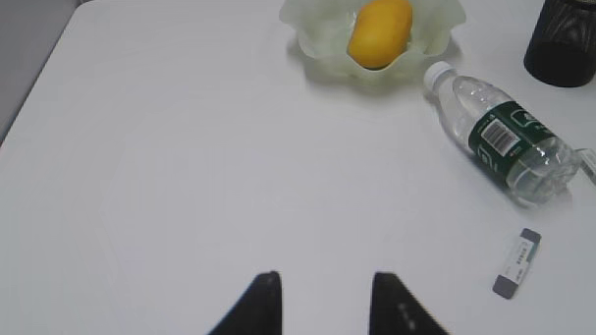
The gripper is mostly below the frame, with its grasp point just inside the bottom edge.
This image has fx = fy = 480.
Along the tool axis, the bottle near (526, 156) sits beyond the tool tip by 0.291 metres.
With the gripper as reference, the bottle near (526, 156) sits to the right.
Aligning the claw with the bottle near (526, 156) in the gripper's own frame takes 0.175 metres to the right and 0.054 metres down.
